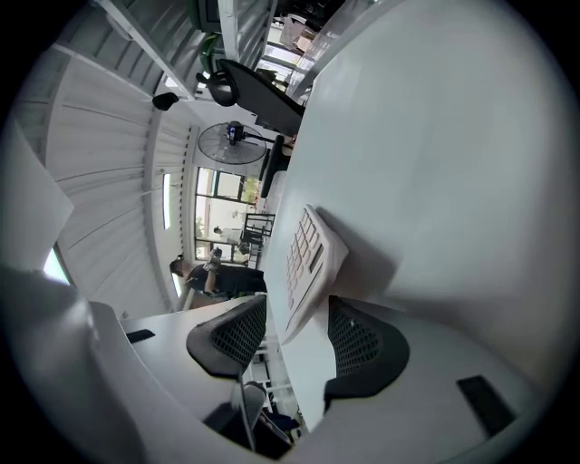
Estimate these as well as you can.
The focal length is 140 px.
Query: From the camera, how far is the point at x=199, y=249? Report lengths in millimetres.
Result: ~4543 mm
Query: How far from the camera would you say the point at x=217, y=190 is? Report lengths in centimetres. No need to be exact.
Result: ~414 cm
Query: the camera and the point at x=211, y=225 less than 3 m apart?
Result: no
